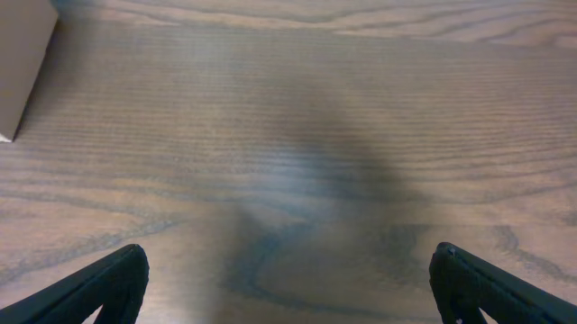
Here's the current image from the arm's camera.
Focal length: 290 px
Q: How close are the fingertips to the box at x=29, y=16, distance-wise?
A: My estimate: 27.6 centimetres.
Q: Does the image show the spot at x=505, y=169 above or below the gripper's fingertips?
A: In the image, the spot at x=505, y=169 is above the gripper's fingertips.
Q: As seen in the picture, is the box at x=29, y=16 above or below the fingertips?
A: In the picture, the box at x=29, y=16 is above the fingertips.
